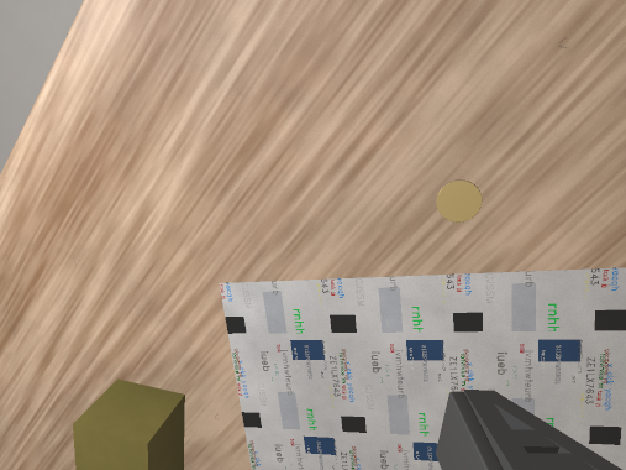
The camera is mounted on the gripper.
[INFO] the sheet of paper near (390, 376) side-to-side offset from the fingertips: 0.107m right.
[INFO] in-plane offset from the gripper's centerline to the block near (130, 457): 0.067m left, then 0.234m down.
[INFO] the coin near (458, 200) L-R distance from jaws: 0.132m right.
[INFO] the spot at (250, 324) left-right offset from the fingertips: 0.014m right.
